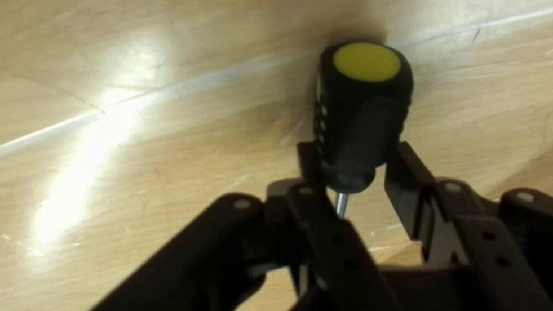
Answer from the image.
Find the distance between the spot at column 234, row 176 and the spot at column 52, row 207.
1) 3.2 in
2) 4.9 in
1
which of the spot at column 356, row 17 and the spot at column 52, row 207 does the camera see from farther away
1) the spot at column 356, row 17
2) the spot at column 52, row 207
2
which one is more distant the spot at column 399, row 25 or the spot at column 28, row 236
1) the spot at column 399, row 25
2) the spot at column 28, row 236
2
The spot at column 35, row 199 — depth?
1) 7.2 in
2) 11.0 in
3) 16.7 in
1
